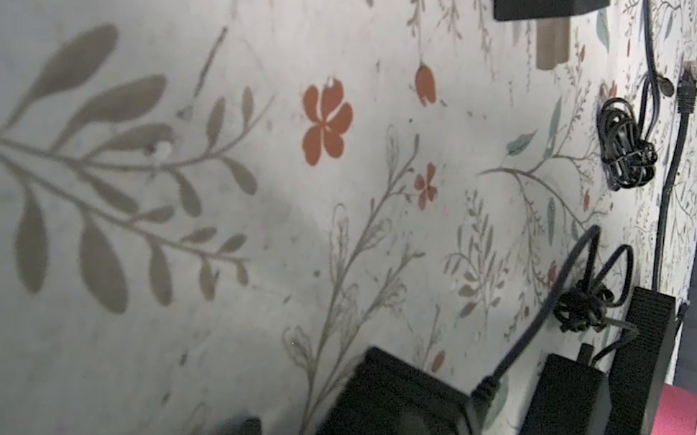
Please tell me the depth of the point at (529, 87) as seen from the camera. [cm] Return JSON.
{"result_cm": 18.3}
quick check: the point at (504, 309) or the point at (11, 396) closer to cam? Return JSON.
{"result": "point at (11, 396)"}
Estimate how far from the lens the point at (150, 434) is. [cm] Return JSON.
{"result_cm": 8.3}
Find the real distance, not the image one, between the point at (70, 309) and the point at (11, 396). [cm] Return JSON.
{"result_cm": 1.2}
Tell me how far into the scene the point at (614, 181) sits, measured from the camera. [cm] Return JSON.
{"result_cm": 30.8}
The point at (70, 309) closer than 4 centimetres to the lens? Return JSON.
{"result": false}
Need depth of the point at (458, 37) from the camera. [cm] Return JSON.
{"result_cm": 13.7}
Can you estimate how far the point at (504, 309) is from the point at (458, 37)? [cm] Return JSON.
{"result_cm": 10.6}
